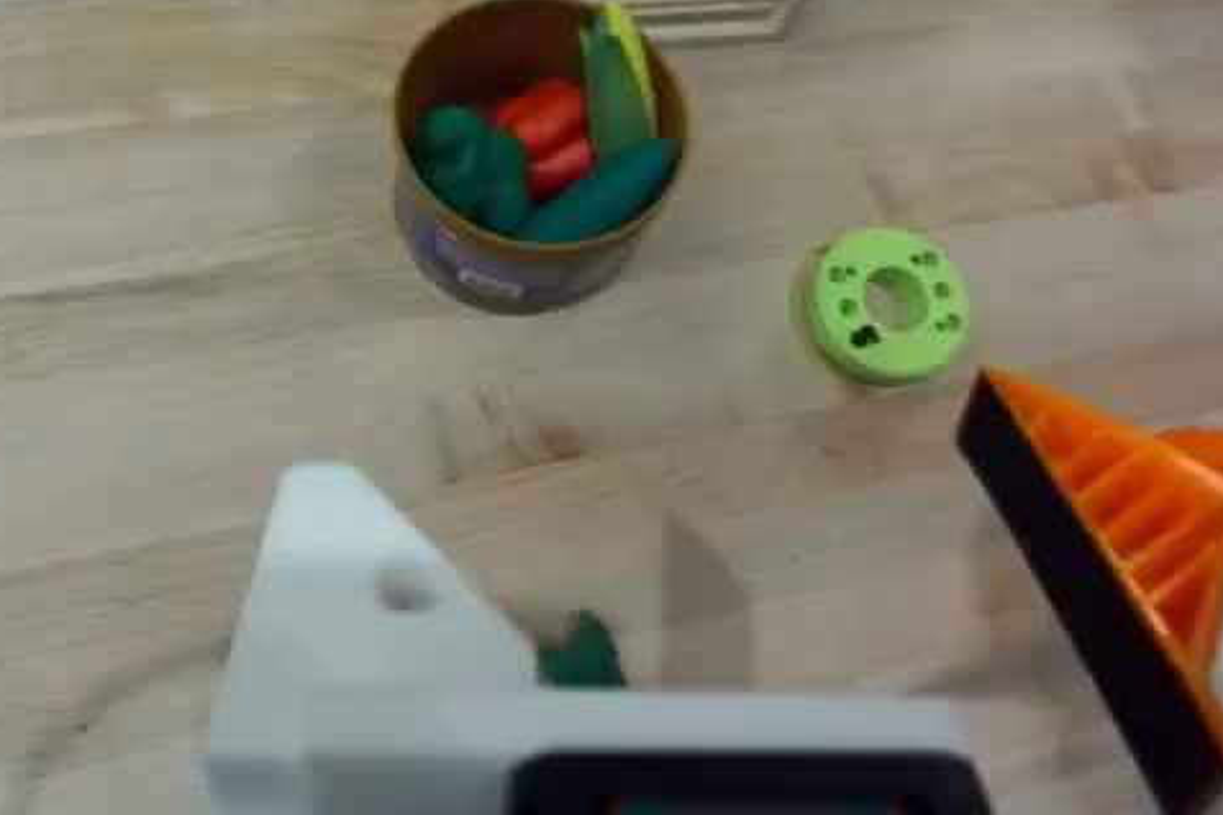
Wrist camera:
<question>check: width of the green disc < 200 mm?</question>
<answer>yes</answer>
<question>How far off is the green disc from whoever took this picture, in millimeters? Roughly is fine. Use a full sentence.</question>
<answer>The picture puts the green disc at a depth of 529 mm.</answer>
